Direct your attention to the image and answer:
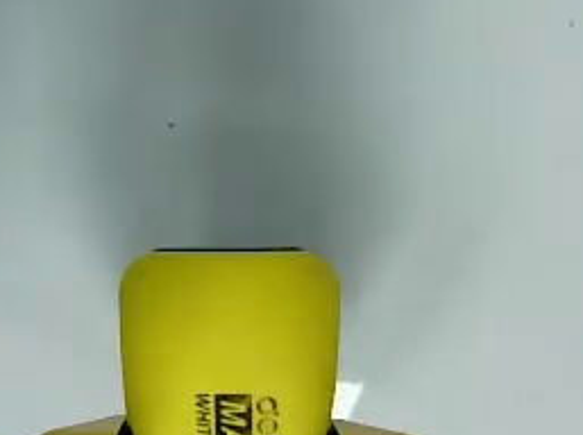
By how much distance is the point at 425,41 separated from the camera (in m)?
0.170

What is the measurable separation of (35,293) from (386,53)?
161mm

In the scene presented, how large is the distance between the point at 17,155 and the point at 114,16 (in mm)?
65

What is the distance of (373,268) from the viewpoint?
171 millimetres

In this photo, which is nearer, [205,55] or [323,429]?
[323,429]

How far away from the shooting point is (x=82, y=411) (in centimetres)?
16.4

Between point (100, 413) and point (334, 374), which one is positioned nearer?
point (334, 374)

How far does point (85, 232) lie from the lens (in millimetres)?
163

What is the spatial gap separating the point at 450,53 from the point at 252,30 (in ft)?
0.249

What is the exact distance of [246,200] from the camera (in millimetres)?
167

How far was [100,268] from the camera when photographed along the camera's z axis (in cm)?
16.3

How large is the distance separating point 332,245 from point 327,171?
2.6cm

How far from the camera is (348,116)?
0.552ft

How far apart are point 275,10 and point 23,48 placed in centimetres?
10.0

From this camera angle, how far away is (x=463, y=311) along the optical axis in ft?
0.572

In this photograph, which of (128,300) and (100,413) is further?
(100,413)

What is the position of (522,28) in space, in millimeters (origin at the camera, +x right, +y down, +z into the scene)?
(99, -78, 173)

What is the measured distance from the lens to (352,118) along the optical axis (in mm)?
169

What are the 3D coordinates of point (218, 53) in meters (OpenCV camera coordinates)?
(-0.025, -0.059, 0.164)

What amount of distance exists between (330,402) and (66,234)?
4.51 inches

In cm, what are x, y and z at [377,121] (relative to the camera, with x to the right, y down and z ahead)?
(3.2, -3.5, 16.9)
